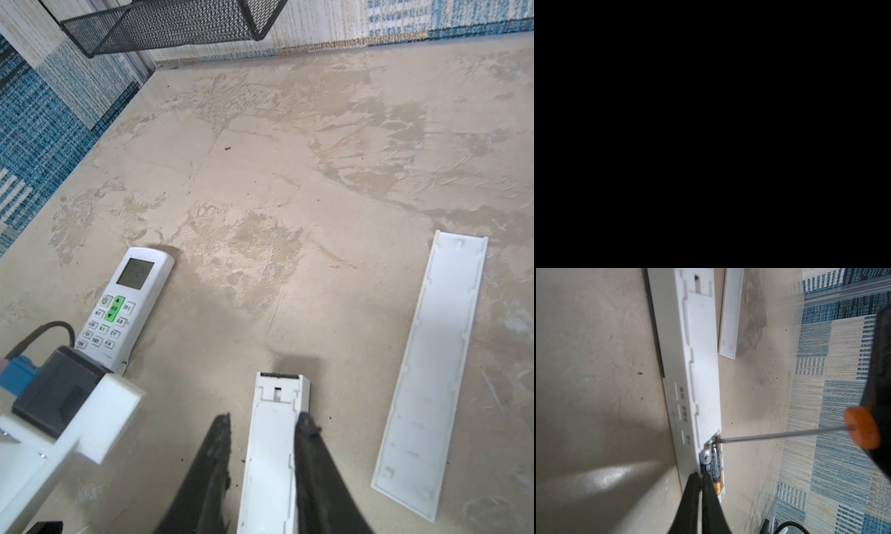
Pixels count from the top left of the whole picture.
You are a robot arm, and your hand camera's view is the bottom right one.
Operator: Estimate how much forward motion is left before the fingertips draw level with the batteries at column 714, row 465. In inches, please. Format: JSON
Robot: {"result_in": 0.2}
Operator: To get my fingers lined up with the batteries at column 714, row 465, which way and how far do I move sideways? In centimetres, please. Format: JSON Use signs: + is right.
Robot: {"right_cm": 1.0}
